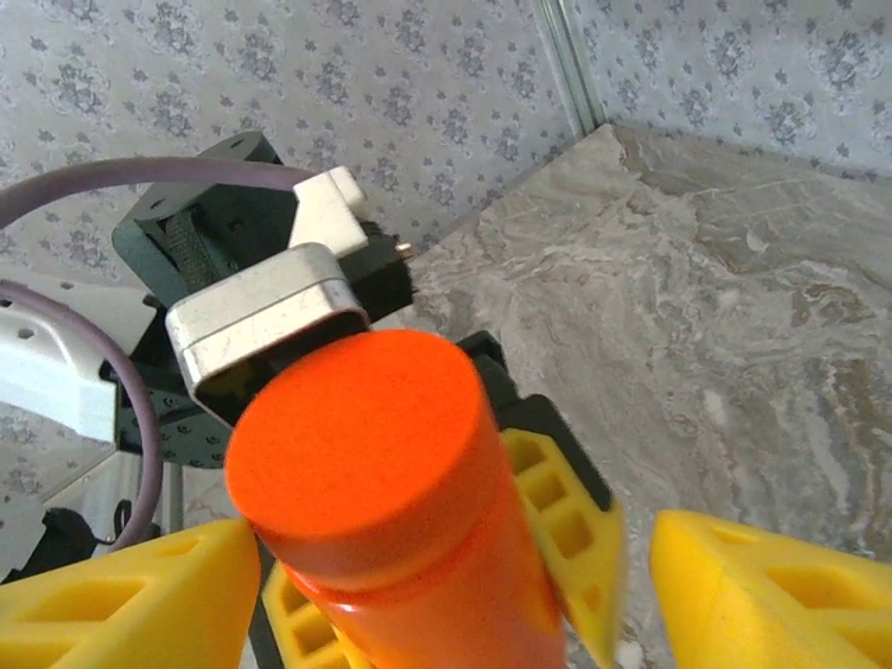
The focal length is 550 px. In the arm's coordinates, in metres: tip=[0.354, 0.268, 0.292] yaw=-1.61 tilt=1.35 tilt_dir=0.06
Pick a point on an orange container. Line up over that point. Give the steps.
Orange container: at (370, 473)
Going straight down, the gripper lands at: (454, 541)
Error right in the image ≈ -0.006 m
Error up in the image ≈ 0.003 m
Image right, in the arm's axes = (cos(yaw), sin(yaw)) = (cos(-1.61), sin(-1.61)) = (-0.039, -0.999)
Image up, in the arm's axes = (-sin(yaw), cos(yaw)) = (0.999, -0.039)
Move = error right * image right + error up * image up = -0.006 * (-0.039, -0.999) + 0.003 * (0.999, -0.039) = (0.003, 0.006) m
Target = tip + move = (0.354, 0.268) + (0.003, 0.006) = (0.357, 0.274) m
Length of the move = sqrt(0.003^2 + 0.006^2) = 0.007 m
Lined up before the move (within 0.02 m)? 0.007 < 0.02, so yes
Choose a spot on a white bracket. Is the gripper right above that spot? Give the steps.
White bracket: at (50, 379)
Going straight down, the gripper lands at: (454, 541)
Error right in the image ≈ -0.196 m
Error up in the image ≈ 0.125 m
Image right, in the arm's axes = (cos(yaw), sin(yaw)) = (cos(-1.61), sin(-1.61)) = (-0.039, -0.999)
Image up, in the arm's axes = (-sin(yaw), cos(yaw)) = (0.999, -0.039)
Move = error right * image right + error up * image up = -0.196 * (-0.039, -0.999) + 0.125 * (0.999, -0.039) = (0.133, 0.191) m
Target = tip + move = (0.354, 0.268) + (0.133, 0.191) = (0.487, 0.459) m
Length of the move = sqrt(0.133^2 + 0.191^2) = 0.233 m
Lined up (within 0.02 m)? 0.233 >= 0.02, so no
